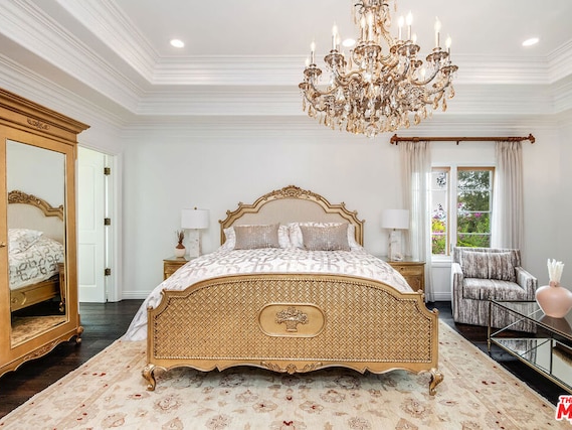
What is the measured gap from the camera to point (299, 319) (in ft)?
7.78

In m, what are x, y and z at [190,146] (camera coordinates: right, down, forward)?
(-1.37, -0.98, 4.83)

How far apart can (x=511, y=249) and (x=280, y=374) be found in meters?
3.36

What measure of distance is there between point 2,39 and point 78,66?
0.72m

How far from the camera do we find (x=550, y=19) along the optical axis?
121 inches

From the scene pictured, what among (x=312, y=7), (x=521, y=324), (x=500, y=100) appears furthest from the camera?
(x=500, y=100)

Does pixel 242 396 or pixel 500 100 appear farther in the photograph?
pixel 500 100

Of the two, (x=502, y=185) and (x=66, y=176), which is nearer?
(x=66, y=176)

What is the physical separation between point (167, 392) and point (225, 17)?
10.2 ft

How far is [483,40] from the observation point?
11.4 ft

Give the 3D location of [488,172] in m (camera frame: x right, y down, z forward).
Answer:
(2.88, -0.60, 4.87)

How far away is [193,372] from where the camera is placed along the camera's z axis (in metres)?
2.62

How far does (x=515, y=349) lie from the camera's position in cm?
269

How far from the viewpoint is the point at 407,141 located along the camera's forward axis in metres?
4.69

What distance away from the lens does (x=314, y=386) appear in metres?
2.42

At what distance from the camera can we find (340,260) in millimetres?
3021

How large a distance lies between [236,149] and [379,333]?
3.32 m

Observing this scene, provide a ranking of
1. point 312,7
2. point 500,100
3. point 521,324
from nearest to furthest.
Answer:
point 312,7, point 521,324, point 500,100

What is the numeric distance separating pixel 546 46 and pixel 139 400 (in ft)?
16.2

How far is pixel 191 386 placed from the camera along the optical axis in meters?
2.42

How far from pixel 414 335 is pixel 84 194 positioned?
14.5ft

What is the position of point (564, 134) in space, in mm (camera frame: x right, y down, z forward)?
(3753, -1084, 4610)

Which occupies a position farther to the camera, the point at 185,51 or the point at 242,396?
the point at 185,51
